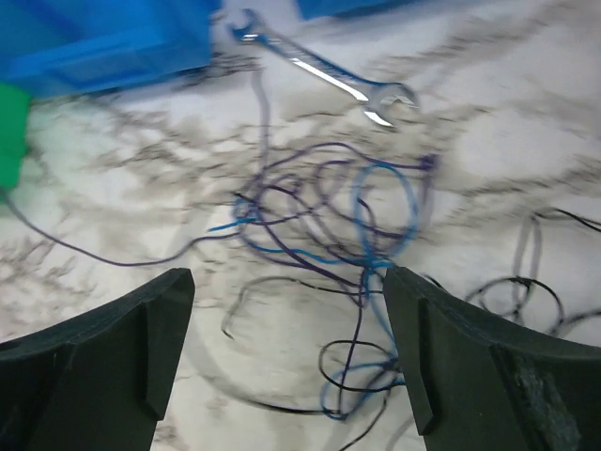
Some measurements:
### From this vantage point, how far off is pixel x=445, y=233? Tell me briefly.
21.6 centimetres, roughly.

### From this vantage point, how far off is pixel x=215, y=15? Tell me briefly.
About 27.7 centimetres from the camera.

### If I'm looking through this camera, how far away is pixel x=396, y=218? Tell me briefly.
Somewhere near 22.5 centimetres.

### distance camera pixel x=408, y=134
Tell me briefly.
It's about 22.9 centimetres away.

### Depth estimate for pixel x=297, y=351, please. Tell me briefly.
That's 23.3 centimetres.

### How much more distant than pixel x=25, y=430 is pixel x=412, y=390? Tell me briefly.
It's 5.4 centimetres deeper.

### I need the actual distance from pixel x=25, y=430 to pixel x=396, y=218, not the on-screen one. Tell me briefly.
About 19.7 centimetres apart.

